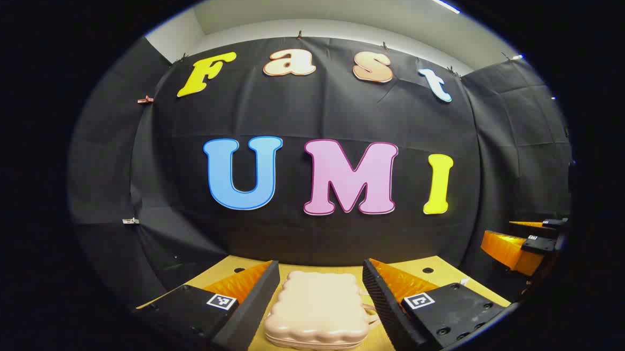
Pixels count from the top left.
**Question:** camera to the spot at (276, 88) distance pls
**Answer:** ~66.5 centimeters.

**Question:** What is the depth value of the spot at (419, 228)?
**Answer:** ~62.0 centimeters.

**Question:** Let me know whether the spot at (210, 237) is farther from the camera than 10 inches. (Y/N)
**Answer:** Y.

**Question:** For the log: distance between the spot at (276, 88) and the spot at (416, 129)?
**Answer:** ~66.0 centimeters.

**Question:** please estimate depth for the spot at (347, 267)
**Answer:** ~66.4 centimeters.

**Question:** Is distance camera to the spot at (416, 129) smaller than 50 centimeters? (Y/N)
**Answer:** N.

